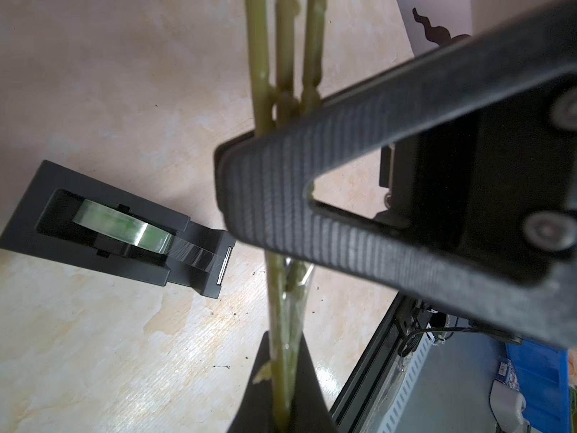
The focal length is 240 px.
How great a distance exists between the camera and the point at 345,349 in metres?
0.322

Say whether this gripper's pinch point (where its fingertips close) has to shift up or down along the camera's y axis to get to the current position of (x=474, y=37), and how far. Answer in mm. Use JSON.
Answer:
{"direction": "up", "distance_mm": 77}

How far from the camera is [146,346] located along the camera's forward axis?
0.187 m

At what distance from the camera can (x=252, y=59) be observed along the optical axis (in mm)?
46

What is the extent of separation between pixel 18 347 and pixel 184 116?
0.615ft

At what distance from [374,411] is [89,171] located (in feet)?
1.395

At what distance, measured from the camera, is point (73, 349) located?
6.34 inches

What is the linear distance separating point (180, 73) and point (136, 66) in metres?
0.034

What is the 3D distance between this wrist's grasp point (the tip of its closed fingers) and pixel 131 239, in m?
0.090

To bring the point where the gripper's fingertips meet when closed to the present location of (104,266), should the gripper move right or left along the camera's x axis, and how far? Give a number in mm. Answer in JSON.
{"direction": "left", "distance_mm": 96}

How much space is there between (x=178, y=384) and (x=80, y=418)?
6.3 cm

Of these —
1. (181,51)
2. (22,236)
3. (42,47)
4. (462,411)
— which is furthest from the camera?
(462,411)

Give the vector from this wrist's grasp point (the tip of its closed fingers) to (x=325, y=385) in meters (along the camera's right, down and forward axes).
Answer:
(0.048, 0.142, 0.202)

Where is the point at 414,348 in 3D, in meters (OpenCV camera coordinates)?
(0.202, 0.198, 0.405)

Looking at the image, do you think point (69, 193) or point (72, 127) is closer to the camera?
point (69, 193)

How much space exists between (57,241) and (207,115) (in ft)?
0.492

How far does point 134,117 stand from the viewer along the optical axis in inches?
7.29

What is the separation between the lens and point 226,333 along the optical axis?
8.89 inches

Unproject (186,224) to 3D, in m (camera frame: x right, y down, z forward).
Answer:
(-0.066, 0.005, 0.154)

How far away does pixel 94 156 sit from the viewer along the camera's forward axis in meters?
0.169

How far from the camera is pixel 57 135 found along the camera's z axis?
0.157m

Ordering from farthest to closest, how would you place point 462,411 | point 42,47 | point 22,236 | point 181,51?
1. point 462,411
2. point 181,51
3. point 42,47
4. point 22,236

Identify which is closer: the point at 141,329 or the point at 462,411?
the point at 141,329

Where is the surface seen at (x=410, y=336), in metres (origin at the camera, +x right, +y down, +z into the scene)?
(0.187, 0.171, 0.386)

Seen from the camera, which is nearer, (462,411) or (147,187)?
(147,187)

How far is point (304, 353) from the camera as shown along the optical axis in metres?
0.080

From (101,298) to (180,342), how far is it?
0.070 metres
